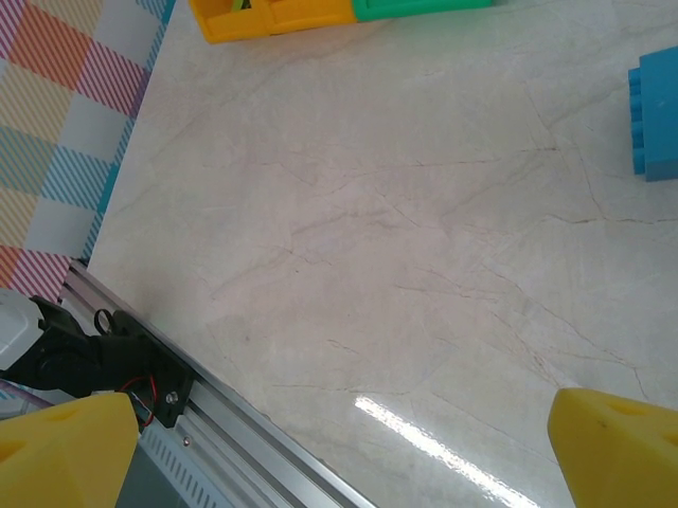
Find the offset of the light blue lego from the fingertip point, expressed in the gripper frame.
Travel 6.7 inches to the right, 2.3 inches up and 6.8 inches forward.
